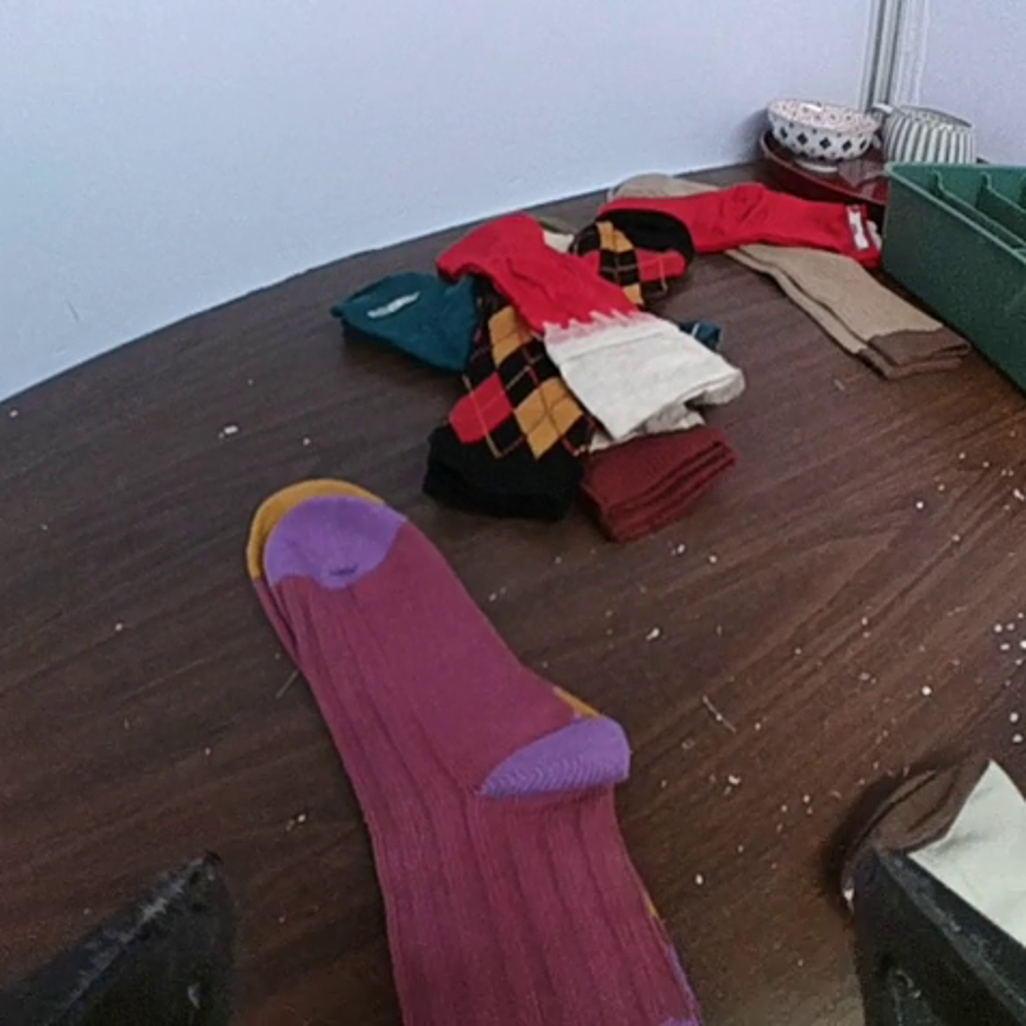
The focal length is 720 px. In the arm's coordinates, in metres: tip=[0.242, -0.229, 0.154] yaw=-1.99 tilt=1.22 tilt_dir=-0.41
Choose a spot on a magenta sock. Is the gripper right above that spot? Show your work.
Magenta sock: at (525, 923)
Going straight down, the gripper lands at: (559, 1008)
Error right in the image: about -0.011 m
Error up in the image: about 0.027 m
Image right, in the arm's axes = (cos(yaw), sin(yaw)) = (cos(-1.99), sin(-1.99)) = (-0.407, -0.913)
Image up, in the arm's axes = (-sin(yaw), cos(yaw)) = (0.913, -0.407)
Move = error right * image right + error up * image up = -0.011 * (-0.407, -0.913) + 0.027 * (0.913, -0.407) = (0.029, -0.001) m
New position = tip + move = (0.242, -0.229) + (0.029, -0.001) = (0.271, -0.230) m
Distance to move = sqrt(0.029^2 + (-0.001)^2) = 0.029 m
Lined up (within 0.02 m)? 0.029 >= 0.02, so no
